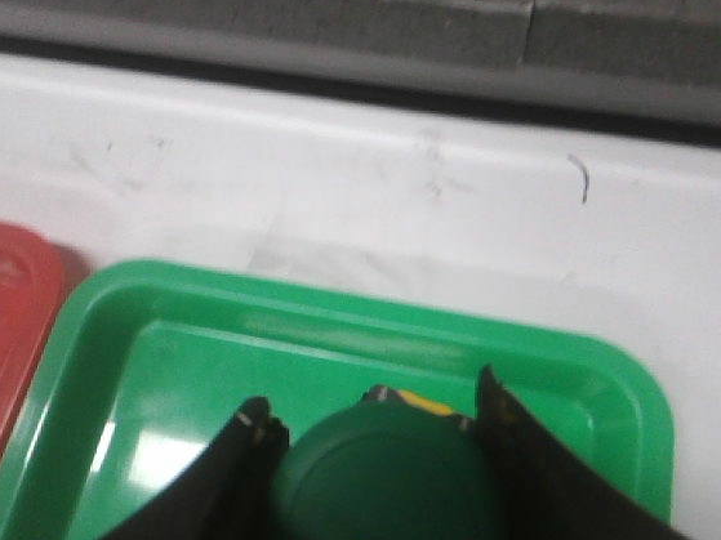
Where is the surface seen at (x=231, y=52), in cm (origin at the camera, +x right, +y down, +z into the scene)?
(-6.6, -11.2, 32.8)

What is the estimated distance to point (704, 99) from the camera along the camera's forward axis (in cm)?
28.2

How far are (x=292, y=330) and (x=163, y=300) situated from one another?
5.9cm

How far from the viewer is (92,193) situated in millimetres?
332

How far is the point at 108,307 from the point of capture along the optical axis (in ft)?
0.93

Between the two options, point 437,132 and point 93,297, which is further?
point 437,132

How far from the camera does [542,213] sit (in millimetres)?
305

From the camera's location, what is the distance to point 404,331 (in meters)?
0.26

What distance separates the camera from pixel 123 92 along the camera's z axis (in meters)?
0.35

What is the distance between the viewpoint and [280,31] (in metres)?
0.28

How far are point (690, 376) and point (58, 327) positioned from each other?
0.895ft

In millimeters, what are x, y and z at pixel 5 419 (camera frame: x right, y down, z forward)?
(-144, 61, 263)

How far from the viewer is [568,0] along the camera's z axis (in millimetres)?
236

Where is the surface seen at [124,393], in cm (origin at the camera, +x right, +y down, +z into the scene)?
(-10.8, 5.7, 29.4)

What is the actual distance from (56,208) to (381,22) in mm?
192

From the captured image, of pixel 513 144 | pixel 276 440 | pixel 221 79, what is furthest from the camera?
pixel 221 79

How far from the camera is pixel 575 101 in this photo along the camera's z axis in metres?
0.31

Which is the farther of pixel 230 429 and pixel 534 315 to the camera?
pixel 534 315

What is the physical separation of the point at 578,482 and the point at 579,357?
181mm

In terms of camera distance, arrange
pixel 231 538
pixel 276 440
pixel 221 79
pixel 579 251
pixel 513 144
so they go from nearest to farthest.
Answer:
pixel 231 538
pixel 276 440
pixel 579 251
pixel 513 144
pixel 221 79

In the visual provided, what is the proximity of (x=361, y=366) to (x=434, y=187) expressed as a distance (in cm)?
9.7

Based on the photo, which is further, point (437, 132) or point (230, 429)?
point (437, 132)

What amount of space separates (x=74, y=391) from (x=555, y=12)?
248mm
